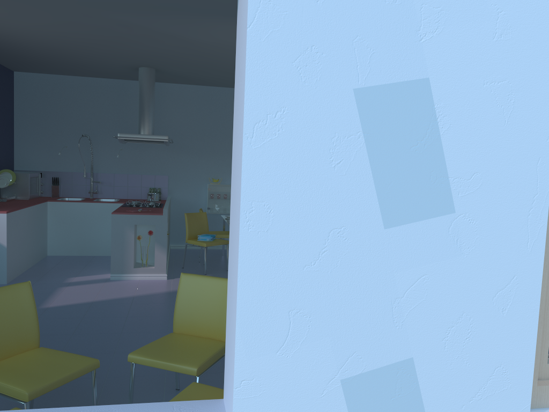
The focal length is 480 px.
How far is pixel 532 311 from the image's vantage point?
3.87 feet

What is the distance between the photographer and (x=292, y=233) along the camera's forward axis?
104cm

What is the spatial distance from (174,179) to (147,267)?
216 cm

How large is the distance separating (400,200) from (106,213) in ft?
19.7

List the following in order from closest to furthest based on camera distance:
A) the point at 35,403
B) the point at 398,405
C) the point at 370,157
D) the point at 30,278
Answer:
the point at 370,157 < the point at 398,405 < the point at 35,403 < the point at 30,278

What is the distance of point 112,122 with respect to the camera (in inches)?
275

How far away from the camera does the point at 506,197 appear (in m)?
1.14

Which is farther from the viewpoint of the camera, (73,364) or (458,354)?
(73,364)

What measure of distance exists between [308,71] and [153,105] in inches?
212

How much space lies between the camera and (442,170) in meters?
1.10

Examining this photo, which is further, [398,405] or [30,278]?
[30,278]

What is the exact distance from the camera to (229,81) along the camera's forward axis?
676 centimetres

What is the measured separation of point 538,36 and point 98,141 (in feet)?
22.0

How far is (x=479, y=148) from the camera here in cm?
111

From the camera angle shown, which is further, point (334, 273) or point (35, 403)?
point (35, 403)

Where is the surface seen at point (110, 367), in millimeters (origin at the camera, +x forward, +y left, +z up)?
(3060, 1058, -1037)

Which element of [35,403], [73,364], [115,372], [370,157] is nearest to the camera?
[370,157]

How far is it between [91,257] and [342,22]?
241 inches

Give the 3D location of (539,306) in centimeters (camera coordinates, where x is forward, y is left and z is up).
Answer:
(118, -66, -25)

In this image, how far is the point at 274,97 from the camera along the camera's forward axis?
39.7 inches

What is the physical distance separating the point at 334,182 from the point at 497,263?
457 mm

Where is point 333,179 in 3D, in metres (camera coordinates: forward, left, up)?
(1.05, -0.13, 0.06)

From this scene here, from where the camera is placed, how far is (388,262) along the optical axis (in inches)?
43.1
